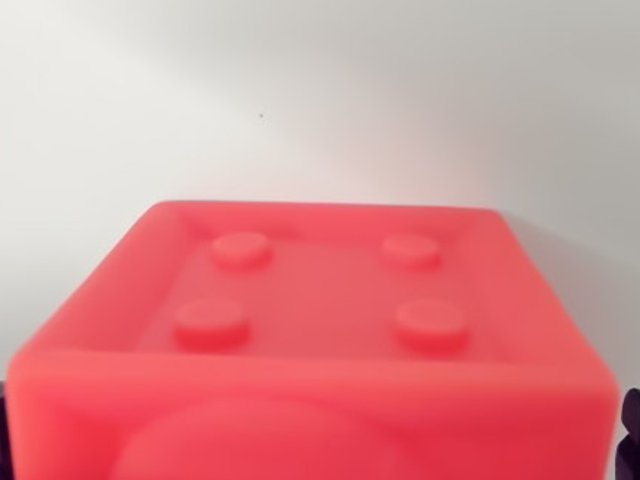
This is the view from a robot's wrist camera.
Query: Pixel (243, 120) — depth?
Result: 11.1 centimeters
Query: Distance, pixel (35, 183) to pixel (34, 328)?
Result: 2.5 centimeters
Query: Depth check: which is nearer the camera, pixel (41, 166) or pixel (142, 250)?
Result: pixel (142, 250)
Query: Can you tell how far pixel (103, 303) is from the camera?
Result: 7.9 centimeters
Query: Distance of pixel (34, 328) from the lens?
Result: 12.3 centimeters
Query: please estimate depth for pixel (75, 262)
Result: 11.9 centimeters
